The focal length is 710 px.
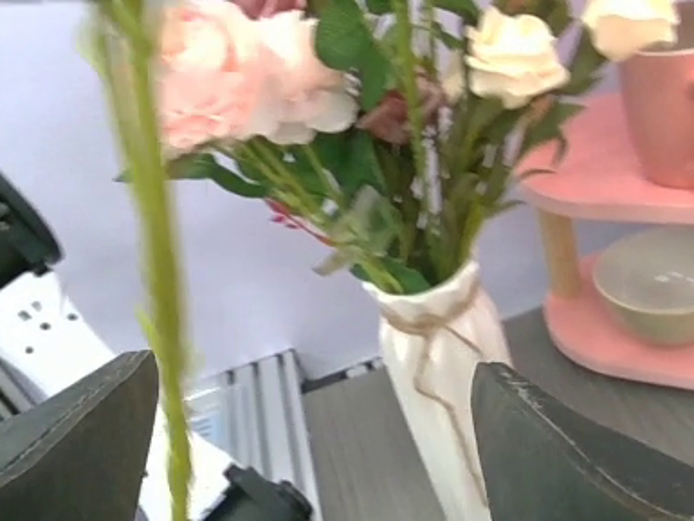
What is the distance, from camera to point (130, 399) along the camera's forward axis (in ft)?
0.430

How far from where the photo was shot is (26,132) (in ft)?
2.100

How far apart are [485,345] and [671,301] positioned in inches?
9.61

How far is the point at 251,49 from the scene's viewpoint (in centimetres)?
28.7

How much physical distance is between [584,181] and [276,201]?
0.266 m

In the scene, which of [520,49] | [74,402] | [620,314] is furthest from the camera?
[620,314]

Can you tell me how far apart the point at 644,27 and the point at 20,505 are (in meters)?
0.321

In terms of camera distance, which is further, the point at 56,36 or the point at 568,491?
the point at 56,36

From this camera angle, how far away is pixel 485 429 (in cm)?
14.0

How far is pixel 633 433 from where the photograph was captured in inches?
22.35

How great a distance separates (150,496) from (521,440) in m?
0.381

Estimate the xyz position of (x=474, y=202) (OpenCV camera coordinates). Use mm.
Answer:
(70, -31, 391)

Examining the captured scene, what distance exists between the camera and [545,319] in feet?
2.208

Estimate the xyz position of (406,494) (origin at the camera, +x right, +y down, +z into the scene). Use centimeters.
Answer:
(5.0, 19.8, 58.9)

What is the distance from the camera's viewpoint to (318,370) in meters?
0.819

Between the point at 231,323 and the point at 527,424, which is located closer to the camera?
the point at 527,424

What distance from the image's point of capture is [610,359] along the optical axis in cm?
60.5

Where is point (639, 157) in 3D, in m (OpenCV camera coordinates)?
(0.207, -0.072, 0.510)

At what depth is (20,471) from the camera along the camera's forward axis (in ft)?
0.276

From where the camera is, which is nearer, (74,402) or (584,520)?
(584,520)

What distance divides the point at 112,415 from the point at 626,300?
544 mm

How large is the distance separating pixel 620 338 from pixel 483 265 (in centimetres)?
18.5

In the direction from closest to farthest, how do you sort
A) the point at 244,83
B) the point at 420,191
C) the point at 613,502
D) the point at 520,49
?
the point at 613,502 → the point at 244,83 → the point at 520,49 → the point at 420,191
